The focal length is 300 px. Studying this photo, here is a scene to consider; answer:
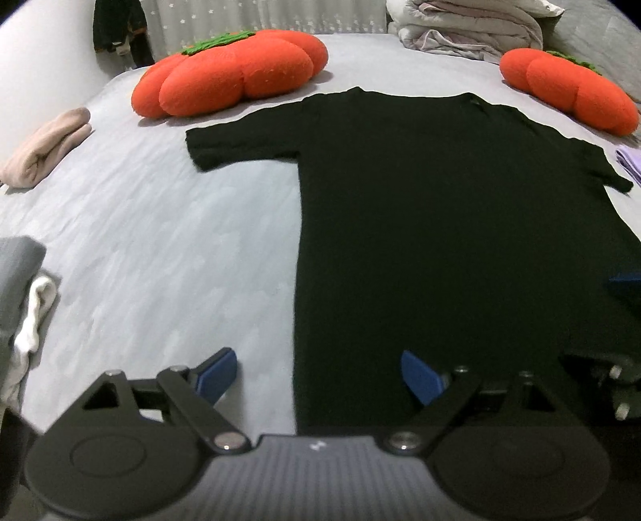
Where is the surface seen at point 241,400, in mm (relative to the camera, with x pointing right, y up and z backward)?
(-39, -61, -140)

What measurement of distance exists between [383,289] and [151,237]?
0.190 metres

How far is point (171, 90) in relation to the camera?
342 millimetres

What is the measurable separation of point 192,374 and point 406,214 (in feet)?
0.587

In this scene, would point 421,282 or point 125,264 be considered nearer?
point 421,282

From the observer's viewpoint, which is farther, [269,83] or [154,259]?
[269,83]

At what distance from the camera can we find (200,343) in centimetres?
16.2

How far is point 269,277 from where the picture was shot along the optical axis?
18.7cm

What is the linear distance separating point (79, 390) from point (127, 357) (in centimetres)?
4.7

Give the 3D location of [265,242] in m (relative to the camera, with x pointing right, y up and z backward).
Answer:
(-0.036, 0.027, -0.208)

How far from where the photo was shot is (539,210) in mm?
209

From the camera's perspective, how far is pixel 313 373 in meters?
0.146

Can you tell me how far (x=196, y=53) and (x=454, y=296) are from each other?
21.78 inches

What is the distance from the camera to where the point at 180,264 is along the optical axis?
0.201 meters

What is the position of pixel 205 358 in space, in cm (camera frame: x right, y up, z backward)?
(-6.3, -4.3, -15.6)

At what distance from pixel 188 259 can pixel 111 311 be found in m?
0.070

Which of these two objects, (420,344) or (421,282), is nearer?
(420,344)

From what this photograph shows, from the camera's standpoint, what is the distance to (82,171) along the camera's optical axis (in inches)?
13.65

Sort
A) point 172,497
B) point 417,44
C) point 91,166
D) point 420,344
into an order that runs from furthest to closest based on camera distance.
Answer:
point 417,44 > point 91,166 > point 420,344 > point 172,497

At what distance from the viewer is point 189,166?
29.0 centimetres

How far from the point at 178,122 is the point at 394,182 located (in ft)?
1.205

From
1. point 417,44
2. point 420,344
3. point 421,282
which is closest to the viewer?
point 420,344

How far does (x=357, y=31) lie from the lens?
1638 millimetres
